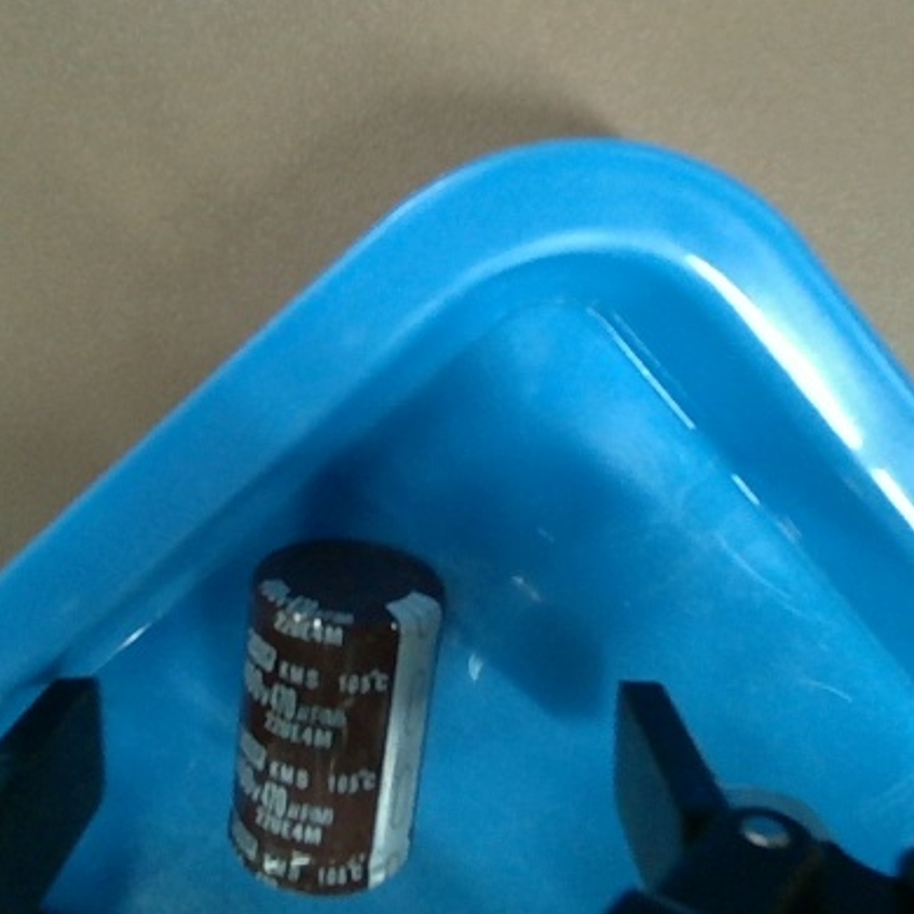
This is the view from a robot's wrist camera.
For the gripper to line up with the dark cylindrical electrolytic capacitor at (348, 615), what vertical move in the gripper's frame is needed in cm?
3.4 cm up

At what distance from the camera does the dark cylindrical electrolytic capacitor appear in cm?
Approximately 12.8 cm

